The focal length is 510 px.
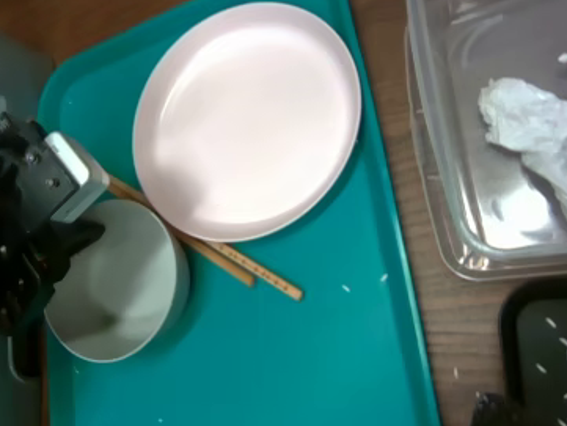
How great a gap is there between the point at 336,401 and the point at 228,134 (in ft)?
0.70

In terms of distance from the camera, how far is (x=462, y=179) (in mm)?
338

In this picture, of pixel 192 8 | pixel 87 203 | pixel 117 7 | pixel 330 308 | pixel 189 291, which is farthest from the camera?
pixel 117 7

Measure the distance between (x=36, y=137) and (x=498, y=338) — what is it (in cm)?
30.3

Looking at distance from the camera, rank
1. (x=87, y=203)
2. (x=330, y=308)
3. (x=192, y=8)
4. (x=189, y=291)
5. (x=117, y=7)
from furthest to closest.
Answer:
(x=117, y=7), (x=192, y=8), (x=189, y=291), (x=330, y=308), (x=87, y=203)

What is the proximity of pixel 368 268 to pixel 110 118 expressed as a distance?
26.9cm

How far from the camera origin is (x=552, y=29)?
0.34 metres

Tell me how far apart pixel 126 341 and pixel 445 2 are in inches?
13.08

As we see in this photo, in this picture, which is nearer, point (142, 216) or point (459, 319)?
point (459, 319)

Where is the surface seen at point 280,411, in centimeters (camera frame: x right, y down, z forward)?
(-0.3, 13.6, 34.9)

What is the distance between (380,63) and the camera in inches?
14.86

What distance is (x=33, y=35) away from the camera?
0.52 meters

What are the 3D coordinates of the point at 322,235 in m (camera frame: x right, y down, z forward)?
(0.026, 0.016, 0.364)

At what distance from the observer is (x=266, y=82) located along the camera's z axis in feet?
1.32

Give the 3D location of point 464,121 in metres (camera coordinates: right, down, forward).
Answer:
(0.114, -0.058, 0.345)

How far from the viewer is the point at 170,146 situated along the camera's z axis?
0.42 m

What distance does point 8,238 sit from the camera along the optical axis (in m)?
0.30

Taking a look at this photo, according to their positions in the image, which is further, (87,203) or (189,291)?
(189,291)

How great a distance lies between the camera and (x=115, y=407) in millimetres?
395

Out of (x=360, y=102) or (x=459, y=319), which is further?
(x=360, y=102)

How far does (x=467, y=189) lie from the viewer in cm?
33.6

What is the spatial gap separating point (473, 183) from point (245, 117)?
0.17m

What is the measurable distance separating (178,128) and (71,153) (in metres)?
0.14
